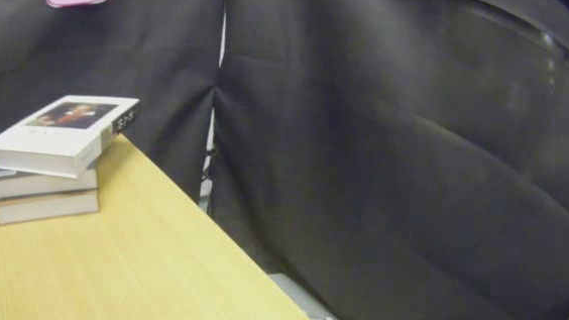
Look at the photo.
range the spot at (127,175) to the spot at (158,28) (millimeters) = 558
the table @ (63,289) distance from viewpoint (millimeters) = 256
